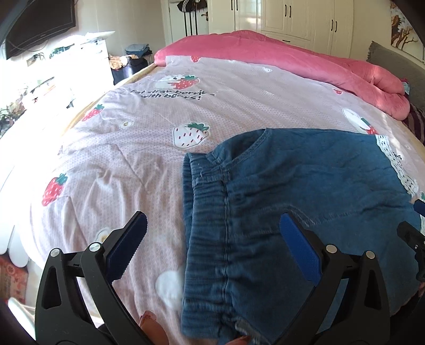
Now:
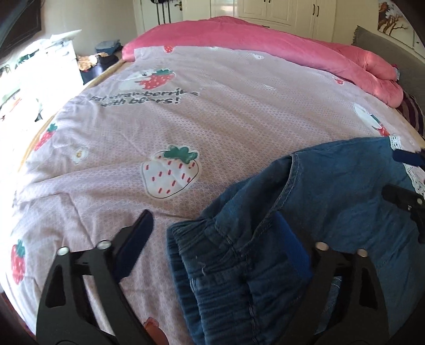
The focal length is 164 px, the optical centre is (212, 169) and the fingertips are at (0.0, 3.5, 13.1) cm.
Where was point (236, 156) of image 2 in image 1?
[233, 130]
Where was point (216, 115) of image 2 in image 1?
[224, 108]
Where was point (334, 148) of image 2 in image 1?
[306, 131]
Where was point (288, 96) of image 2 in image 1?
[283, 100]
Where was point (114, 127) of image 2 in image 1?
[154, 110]
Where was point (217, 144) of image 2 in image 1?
[222, 123]
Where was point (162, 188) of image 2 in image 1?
[184, 143]
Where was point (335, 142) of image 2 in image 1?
[309, 128]
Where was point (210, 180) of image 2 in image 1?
[214, 140]
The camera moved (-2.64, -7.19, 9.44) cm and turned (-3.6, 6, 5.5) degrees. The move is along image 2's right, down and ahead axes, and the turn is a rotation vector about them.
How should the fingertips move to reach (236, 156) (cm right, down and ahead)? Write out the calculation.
Match in image 1: (233, 130)
Lens distortion: small
Corrected for the turn = (233, 130) rotated by (3.6, -6, -5.5) degrees = (212, 118)
Disparity in y = 118 - 156 = -38 px
Pixels from centre = 118 - 169 = -51 px
Depth = (focal length * move down - pixels from centre * move ahead) / disparity = (164 * (-7.19) - (-51) * 9.44) / (-38) = (-1179.16 - (-481.44)) / (-38) = -697.72 / (-38) = 18.4 cm
Right of the camera = (x - centre x) * depth / focal length = (236 - 212) * 18.4 / 164 = 2.7 cm
Down from the camera = (y - centre y) * depth / focal length = (156 - 169) * 18.4 / 164 = -1.5 cm
Offset = (right, down, depth) - fingertips = (2.7, -1.5, 18.4) - (0.0, 3.5, 13.1) = (2.7, -5.0, 5.3) cm
Between the fingers? no
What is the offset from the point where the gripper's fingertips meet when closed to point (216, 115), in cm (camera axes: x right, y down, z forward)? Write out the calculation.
Match in image 1: (224, 108)
Lens distortion: too large to triangulate
Estimated depth ~ 22.6 cm
Right of the camera ~ 0.6 cm
Down from the camera ~ -7.8 cm
Offset = (right, down, depth) - fingertips = (0.6, -7.8, 22.6) - (0.0, 3.5, 13.1) = (0.6, -11.3, 9.5) cm
Between the fingers? no
